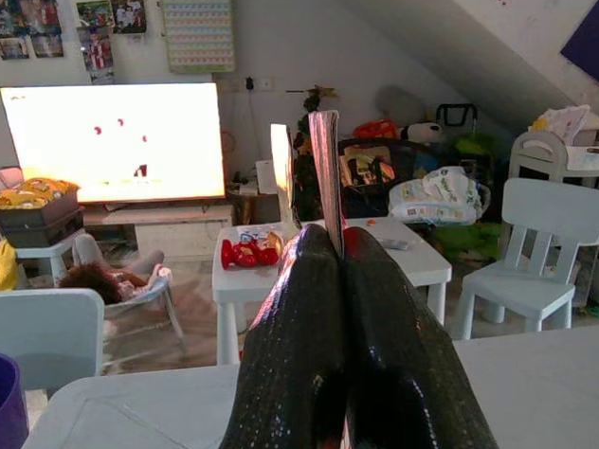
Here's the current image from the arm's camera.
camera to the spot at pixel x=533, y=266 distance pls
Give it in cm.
142.5 cm.
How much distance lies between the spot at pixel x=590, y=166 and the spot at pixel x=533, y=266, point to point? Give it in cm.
42.0 cm.
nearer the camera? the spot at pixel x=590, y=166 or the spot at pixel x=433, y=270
The spot at pixel x=433, y=270.
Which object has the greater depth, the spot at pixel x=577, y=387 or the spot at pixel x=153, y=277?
The spot at pixel x=153, y=277.
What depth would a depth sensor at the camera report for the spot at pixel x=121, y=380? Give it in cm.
33.5 cm.
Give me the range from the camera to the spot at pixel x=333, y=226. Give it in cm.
8.6 cm.
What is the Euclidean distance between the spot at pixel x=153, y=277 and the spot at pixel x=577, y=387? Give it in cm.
141.5 cm.
